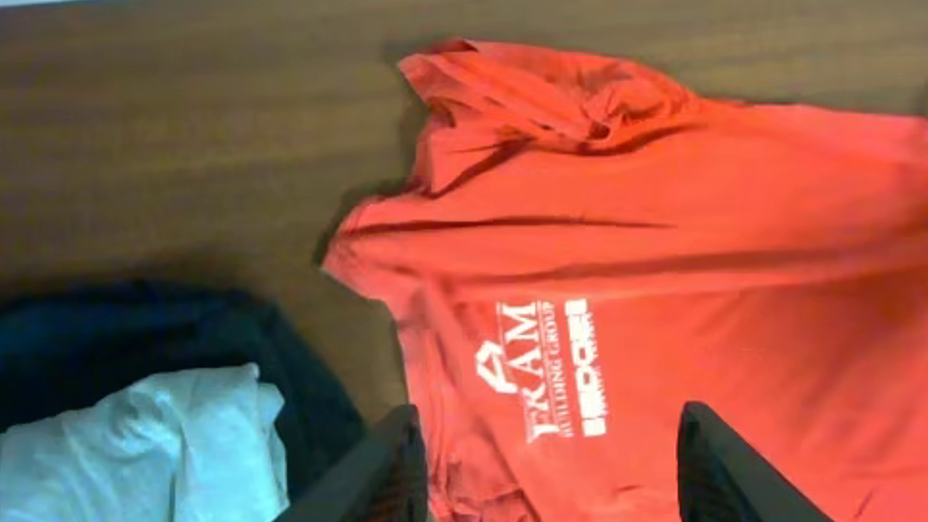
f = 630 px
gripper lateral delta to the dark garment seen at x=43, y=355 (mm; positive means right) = -327
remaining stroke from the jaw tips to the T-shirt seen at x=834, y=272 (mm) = 349
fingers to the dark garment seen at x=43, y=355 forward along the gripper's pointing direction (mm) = 242
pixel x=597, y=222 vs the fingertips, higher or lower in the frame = higher
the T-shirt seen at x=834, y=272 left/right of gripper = right
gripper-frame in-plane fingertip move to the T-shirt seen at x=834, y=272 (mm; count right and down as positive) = [217, 183]
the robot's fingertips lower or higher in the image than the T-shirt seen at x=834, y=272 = lower
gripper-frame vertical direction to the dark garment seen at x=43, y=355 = down
